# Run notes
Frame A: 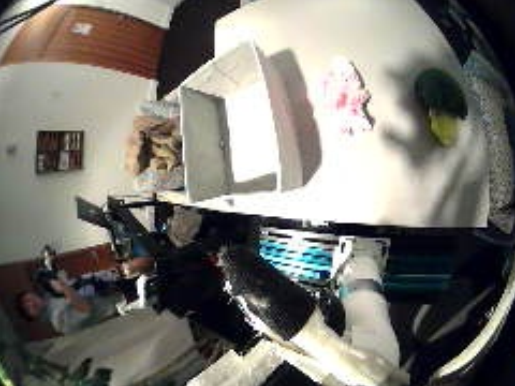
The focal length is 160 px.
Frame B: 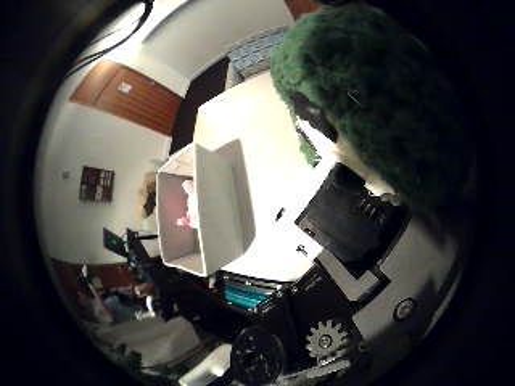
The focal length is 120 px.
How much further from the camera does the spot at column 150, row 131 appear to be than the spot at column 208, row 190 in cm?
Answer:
162.7
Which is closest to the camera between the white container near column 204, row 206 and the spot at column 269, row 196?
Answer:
white container near column 204, row 206
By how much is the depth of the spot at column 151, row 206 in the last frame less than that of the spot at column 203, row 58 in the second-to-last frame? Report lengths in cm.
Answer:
74.4
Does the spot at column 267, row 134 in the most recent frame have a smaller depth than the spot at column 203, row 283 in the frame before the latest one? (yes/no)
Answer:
yes
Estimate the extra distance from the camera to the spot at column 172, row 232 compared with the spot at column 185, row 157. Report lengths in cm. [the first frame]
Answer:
95.2
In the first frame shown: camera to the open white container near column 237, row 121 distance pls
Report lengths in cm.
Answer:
45.9
